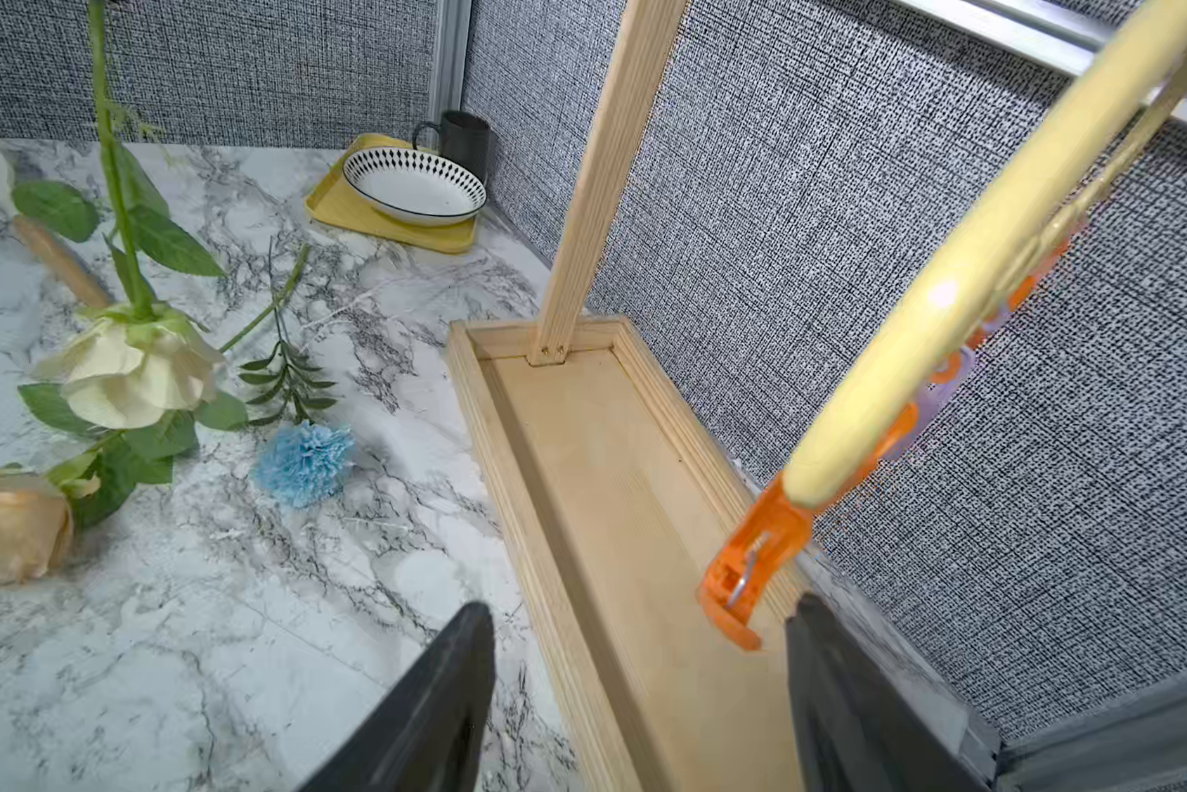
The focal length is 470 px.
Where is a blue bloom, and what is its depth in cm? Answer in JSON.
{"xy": [306, 463], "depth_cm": 37.4}
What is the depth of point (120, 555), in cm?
32.6
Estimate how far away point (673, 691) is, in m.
0.385
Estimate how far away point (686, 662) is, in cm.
40.5
